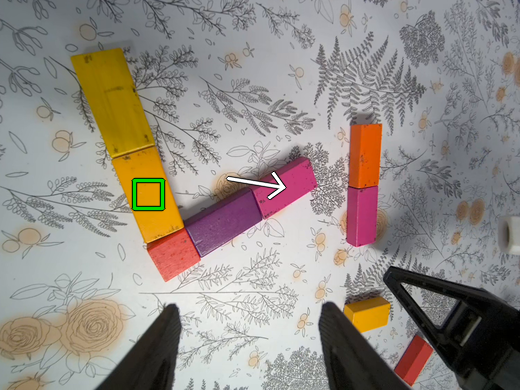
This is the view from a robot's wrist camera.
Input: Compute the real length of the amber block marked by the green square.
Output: It's 6.0 cm long.
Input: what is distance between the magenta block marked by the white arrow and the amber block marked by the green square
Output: Roughly 11.0 cm.
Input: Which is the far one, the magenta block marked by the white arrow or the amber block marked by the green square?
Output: The magenta block is the farther one.
